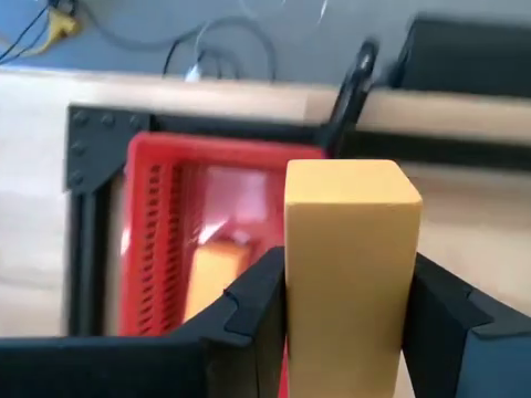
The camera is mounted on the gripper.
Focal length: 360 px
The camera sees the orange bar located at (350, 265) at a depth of 8.0 cm.
